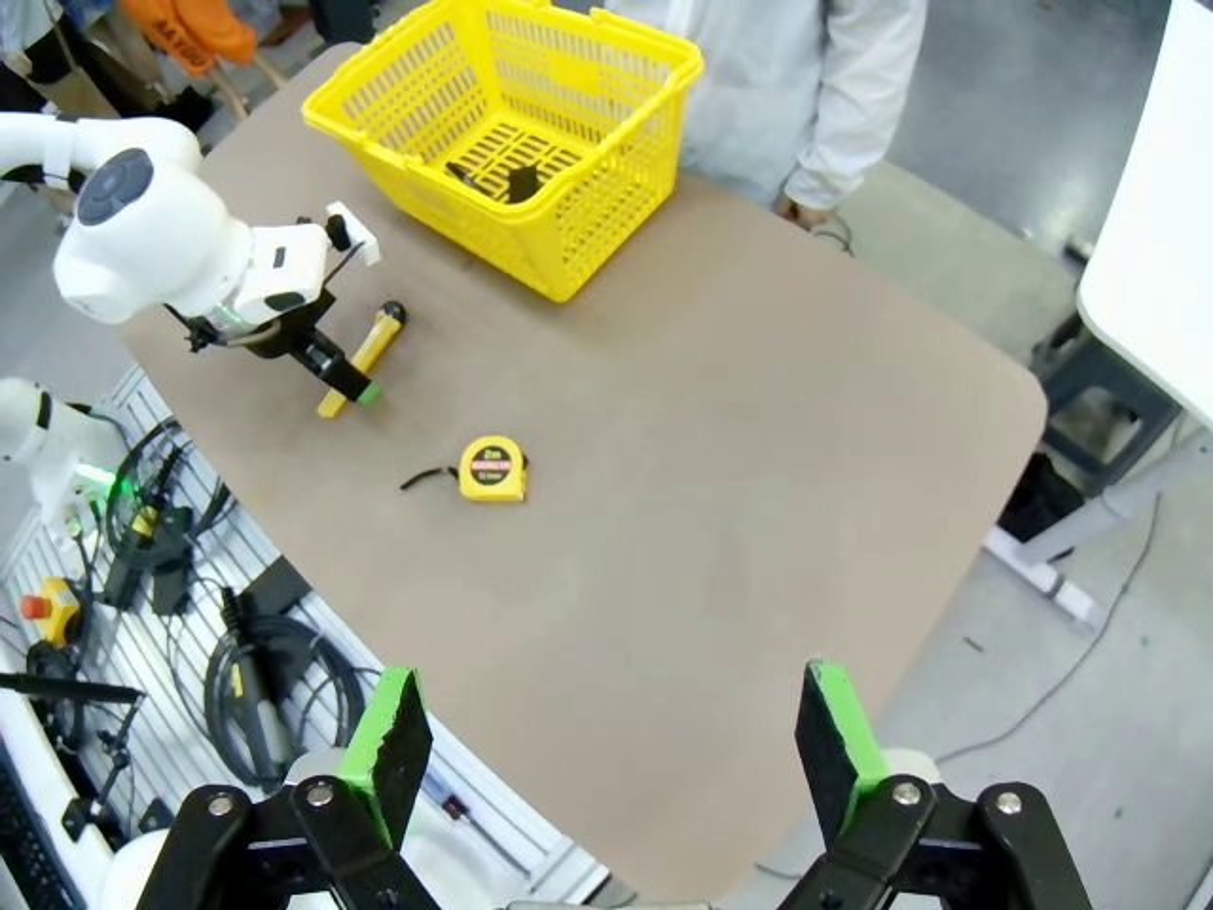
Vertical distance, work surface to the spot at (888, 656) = 0.0 centimetres
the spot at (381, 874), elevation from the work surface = 49.0 centimetres
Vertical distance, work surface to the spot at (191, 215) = 30.7 centimetres
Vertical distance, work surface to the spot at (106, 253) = 33.2 centimetres
